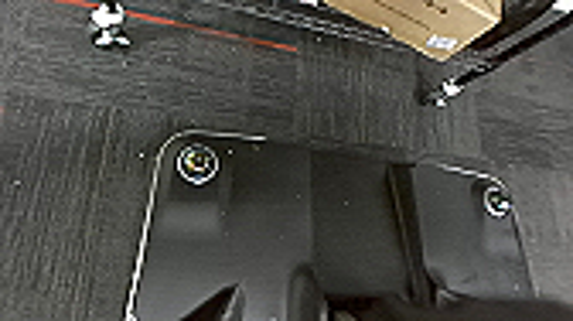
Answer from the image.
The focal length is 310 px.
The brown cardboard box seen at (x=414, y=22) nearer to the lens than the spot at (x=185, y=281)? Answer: No.
